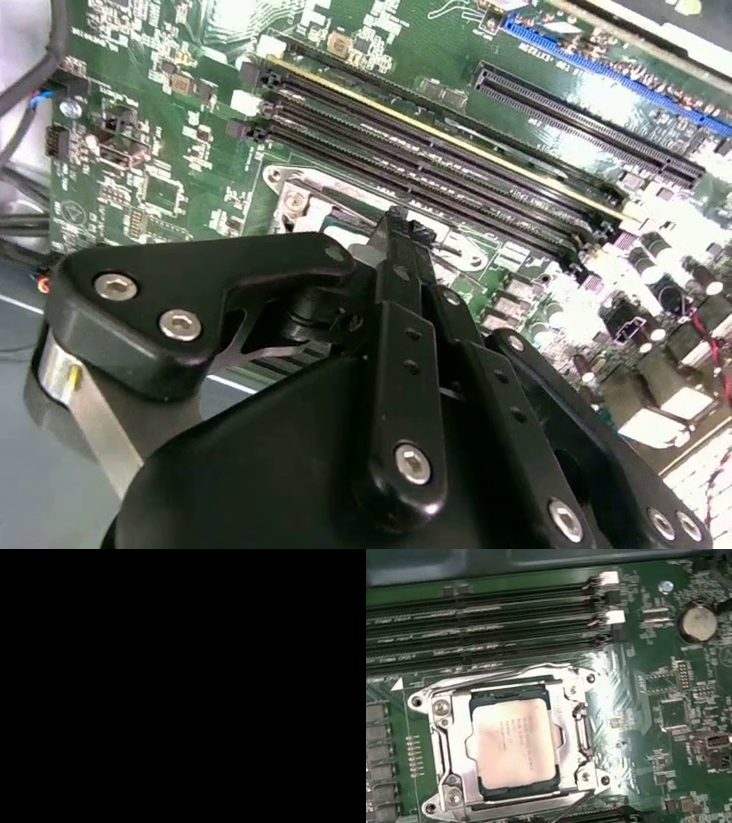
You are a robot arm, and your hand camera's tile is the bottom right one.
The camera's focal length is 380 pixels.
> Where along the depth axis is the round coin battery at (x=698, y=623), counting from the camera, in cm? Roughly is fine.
22cm
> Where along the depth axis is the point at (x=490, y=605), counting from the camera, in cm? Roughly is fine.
20cm
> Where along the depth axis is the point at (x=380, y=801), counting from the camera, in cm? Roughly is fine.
18cm
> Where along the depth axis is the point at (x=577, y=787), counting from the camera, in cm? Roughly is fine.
20cm
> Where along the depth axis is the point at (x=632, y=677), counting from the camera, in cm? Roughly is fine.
22cm
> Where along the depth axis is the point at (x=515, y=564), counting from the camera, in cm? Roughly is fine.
20cm
